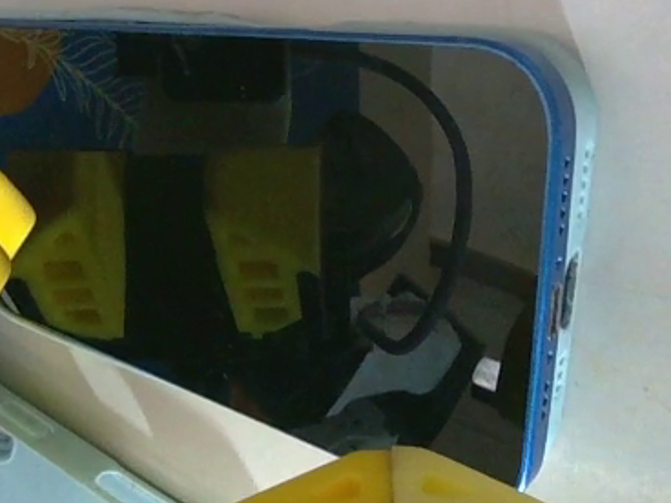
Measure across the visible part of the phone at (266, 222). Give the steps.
Real span ≈ 7.5 cm
Edge pixels: (256, 419), (276, 27)
Span in pixels = sqrt((276 - 256)^2 + (419 - 27)^2) = 393 px
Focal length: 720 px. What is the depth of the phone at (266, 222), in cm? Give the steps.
Distance = focal length * real span / span in pixels = 720 * 7.5 / 393 = 13.7 cm
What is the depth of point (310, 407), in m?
0.134
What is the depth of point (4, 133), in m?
0.161
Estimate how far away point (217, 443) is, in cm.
16.3
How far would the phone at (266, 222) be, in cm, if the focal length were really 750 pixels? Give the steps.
Distance = focal length * real span / span in pixels = 750 * 7.5 / 393 = 14.3 cm
